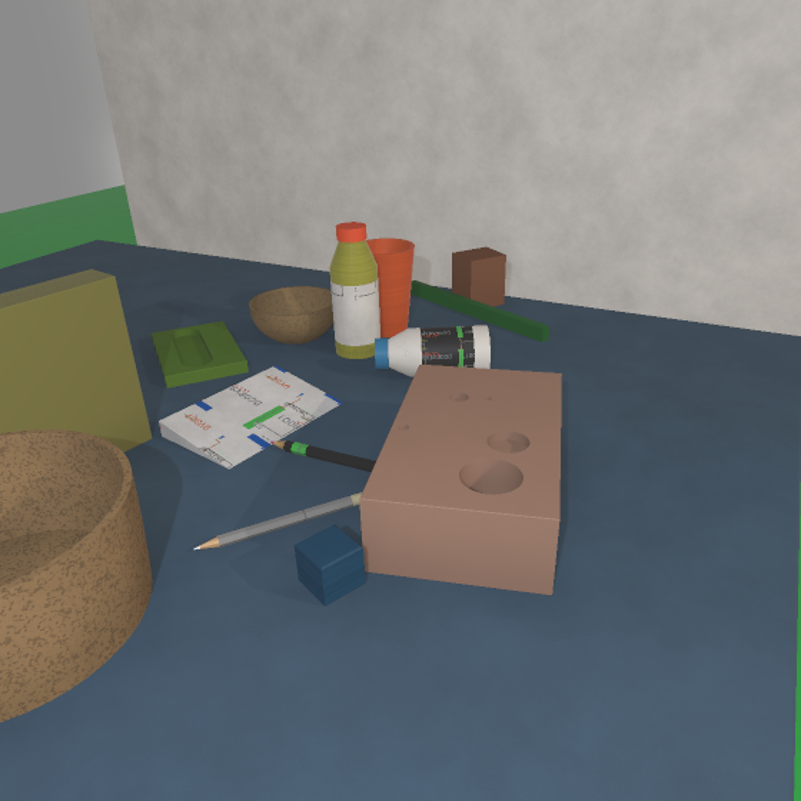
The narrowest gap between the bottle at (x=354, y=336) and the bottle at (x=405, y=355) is 3.0cm.
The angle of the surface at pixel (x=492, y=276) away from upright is 0°.
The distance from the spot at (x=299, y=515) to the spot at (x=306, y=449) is 8.4cm.
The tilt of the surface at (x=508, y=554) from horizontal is 90°.
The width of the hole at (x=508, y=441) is 2.8cm.
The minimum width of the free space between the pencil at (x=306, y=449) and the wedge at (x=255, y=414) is 0.5cm.
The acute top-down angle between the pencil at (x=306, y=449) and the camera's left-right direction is 25°.
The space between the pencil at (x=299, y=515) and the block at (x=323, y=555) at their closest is 4.6cm.
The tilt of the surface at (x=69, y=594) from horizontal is 88°.
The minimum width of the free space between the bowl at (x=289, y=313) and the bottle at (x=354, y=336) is 1.3cm.
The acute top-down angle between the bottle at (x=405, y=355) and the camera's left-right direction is 2°.
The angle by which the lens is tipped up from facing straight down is 62°.
